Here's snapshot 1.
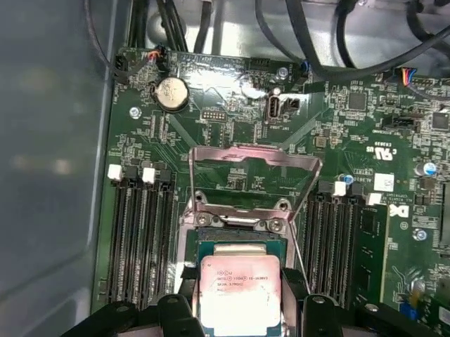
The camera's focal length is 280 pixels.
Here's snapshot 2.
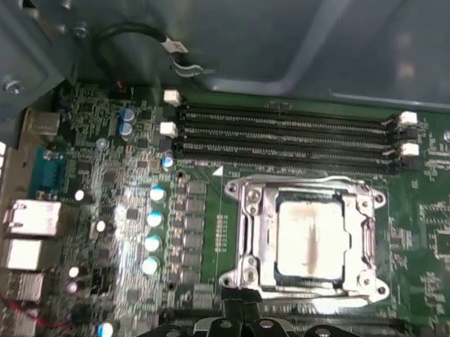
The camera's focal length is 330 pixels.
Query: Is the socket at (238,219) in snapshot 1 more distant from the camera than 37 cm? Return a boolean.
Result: false
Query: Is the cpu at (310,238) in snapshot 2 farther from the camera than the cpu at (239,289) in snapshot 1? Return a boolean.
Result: true
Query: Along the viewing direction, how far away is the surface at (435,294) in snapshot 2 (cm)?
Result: 19.9 cm
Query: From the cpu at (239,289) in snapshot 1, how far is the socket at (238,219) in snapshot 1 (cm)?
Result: 4.3 cm
